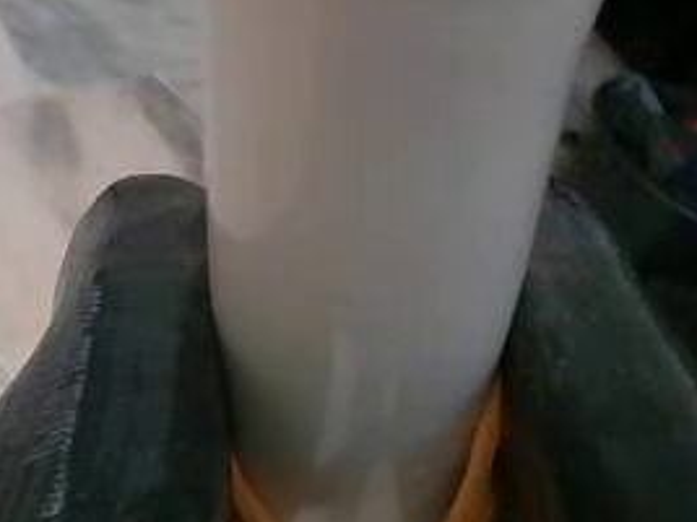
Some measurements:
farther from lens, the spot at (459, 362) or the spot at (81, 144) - the spot at (81, 144)
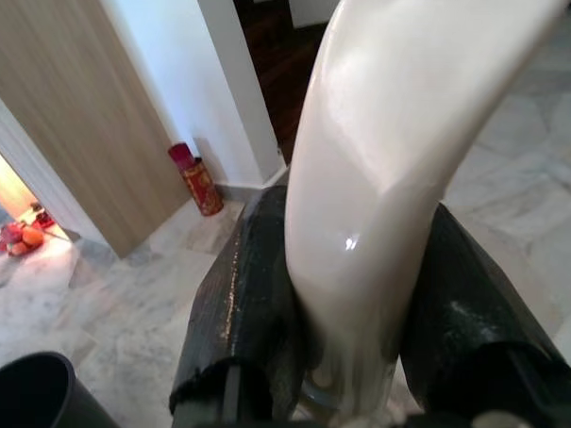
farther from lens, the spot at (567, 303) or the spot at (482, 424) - the spot at (567, 303)
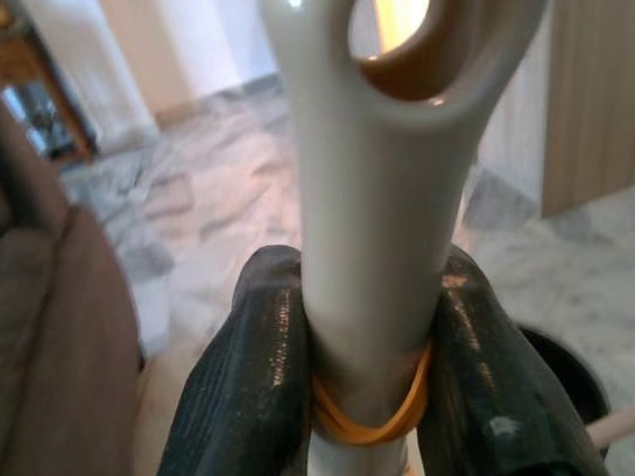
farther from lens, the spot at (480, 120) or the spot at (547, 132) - the spot at (547, 132)
